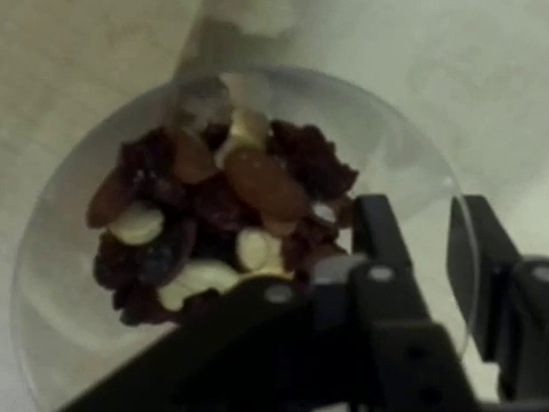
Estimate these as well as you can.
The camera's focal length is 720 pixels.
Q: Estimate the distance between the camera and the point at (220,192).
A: 16.5 centimetres
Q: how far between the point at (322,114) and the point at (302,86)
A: 1.0 centimetres
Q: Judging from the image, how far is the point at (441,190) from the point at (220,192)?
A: 7.7 centimetres
